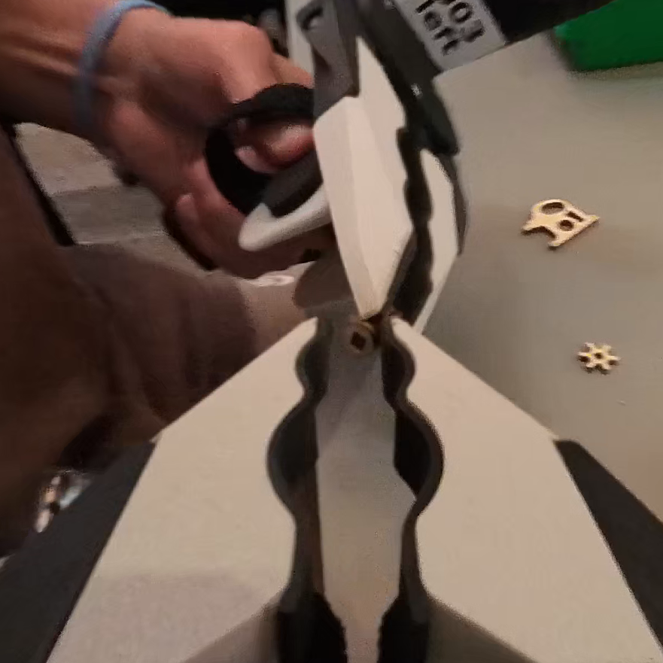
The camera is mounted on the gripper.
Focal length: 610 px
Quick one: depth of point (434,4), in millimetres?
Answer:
244
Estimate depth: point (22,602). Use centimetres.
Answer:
7.0
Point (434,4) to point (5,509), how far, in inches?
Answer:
9.4
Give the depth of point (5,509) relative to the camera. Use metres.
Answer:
0.201
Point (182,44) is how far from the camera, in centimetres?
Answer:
24.6
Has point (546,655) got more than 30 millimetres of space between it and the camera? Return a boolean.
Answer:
true
